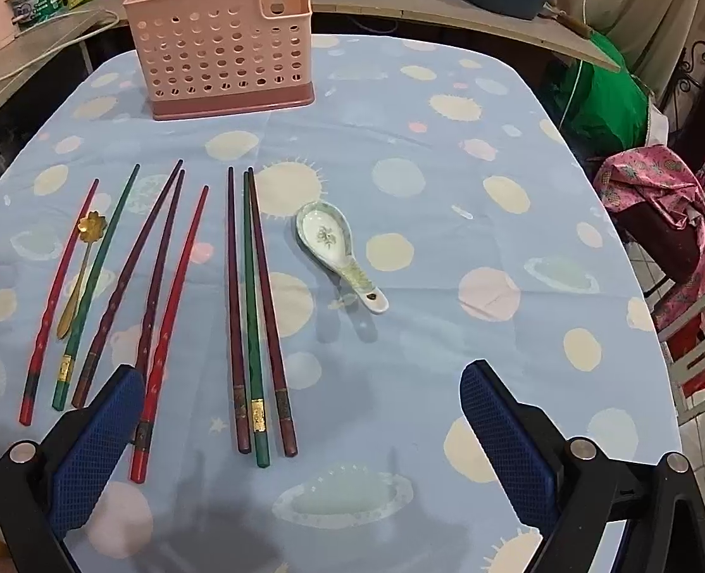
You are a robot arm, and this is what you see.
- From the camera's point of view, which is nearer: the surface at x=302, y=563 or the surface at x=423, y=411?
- the surface at x=302, y=563
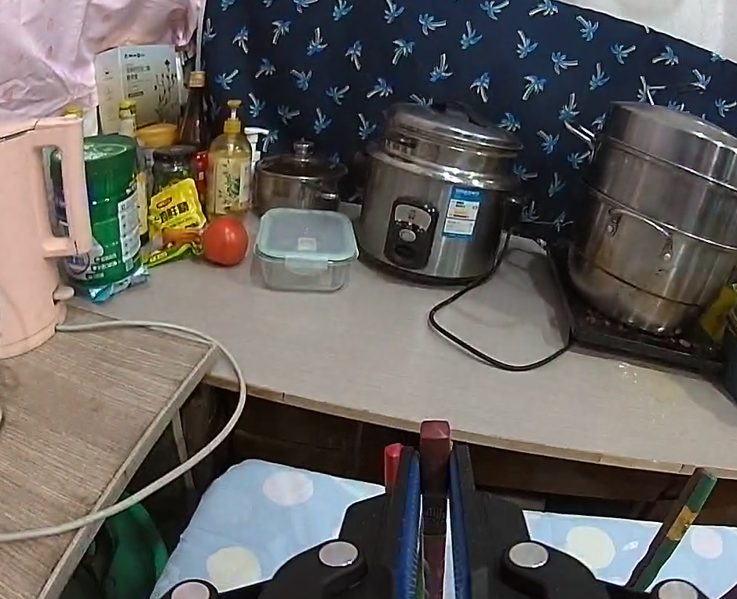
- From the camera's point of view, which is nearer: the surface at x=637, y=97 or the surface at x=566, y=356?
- the surface at x=566, y=356
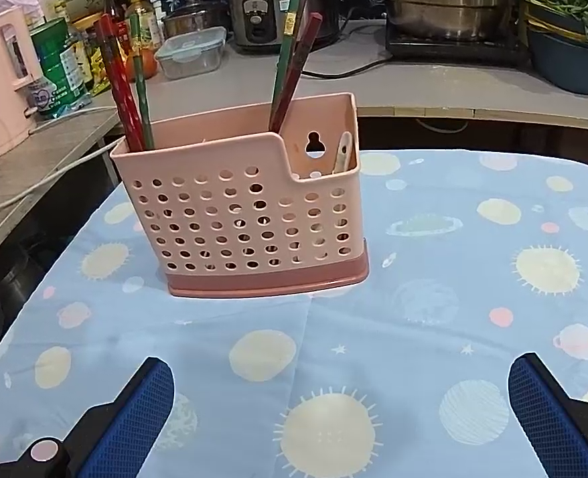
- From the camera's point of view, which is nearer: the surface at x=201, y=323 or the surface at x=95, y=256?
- the surface at x=201, y=323
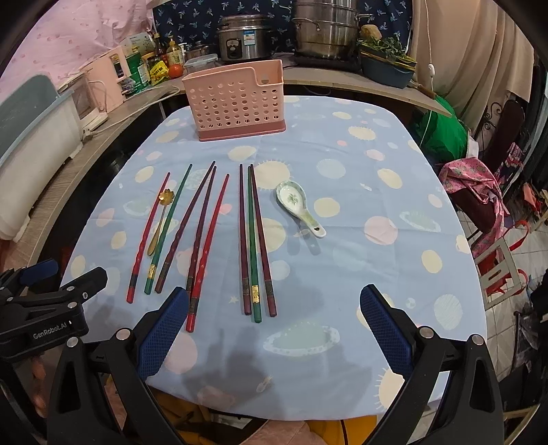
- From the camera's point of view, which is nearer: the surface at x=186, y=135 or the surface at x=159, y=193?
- the surface at x=159, y=193
